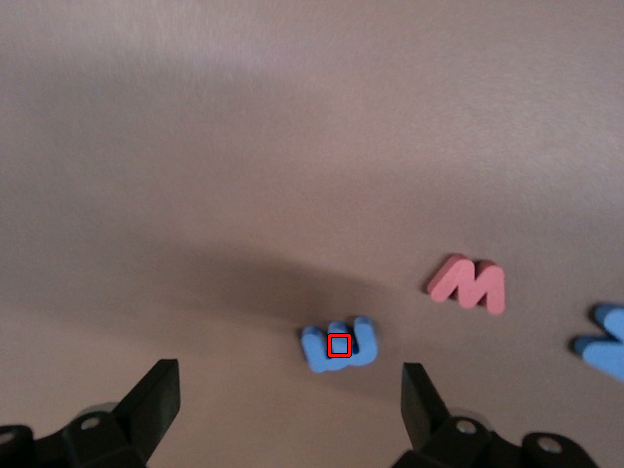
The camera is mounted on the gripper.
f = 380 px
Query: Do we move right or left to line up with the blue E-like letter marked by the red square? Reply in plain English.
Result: From what I can see, right.
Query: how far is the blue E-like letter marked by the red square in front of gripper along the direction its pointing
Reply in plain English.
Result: The blue E-like letter marked by the red square: 30 mm.
